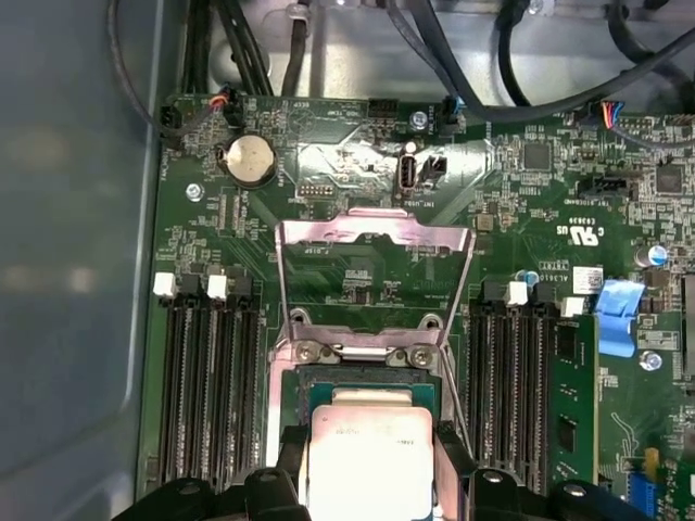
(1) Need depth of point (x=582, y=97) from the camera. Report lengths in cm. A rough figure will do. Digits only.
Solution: 18
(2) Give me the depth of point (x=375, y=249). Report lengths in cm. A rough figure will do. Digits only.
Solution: 18
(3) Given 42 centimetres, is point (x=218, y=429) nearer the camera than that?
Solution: Yes.
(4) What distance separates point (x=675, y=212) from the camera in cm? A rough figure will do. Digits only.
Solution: 18
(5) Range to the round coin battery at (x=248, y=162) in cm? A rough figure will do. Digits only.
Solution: 18
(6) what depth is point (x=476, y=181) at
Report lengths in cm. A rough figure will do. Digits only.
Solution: 18
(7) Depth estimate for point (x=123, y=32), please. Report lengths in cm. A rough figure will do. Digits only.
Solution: 15
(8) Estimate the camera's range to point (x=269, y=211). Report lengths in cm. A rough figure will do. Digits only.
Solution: 18
